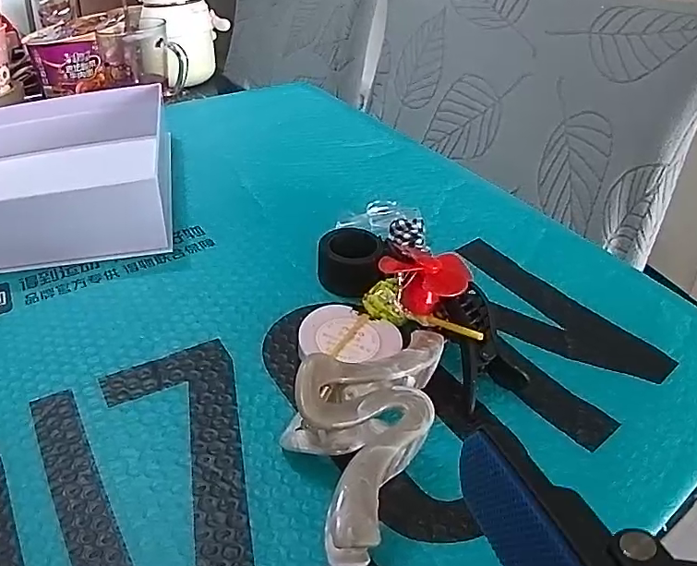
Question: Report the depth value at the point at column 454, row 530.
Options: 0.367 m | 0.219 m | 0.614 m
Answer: 0.219 m

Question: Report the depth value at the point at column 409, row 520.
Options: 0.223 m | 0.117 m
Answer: 0.223 m

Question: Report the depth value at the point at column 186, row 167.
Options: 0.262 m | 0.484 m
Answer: 0.484 m

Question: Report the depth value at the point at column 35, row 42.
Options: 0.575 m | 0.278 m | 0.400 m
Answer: 0.575 m

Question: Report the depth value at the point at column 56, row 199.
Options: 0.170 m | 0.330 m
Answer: 0.330 m

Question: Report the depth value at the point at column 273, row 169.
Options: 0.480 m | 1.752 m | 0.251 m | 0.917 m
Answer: 0.480 m

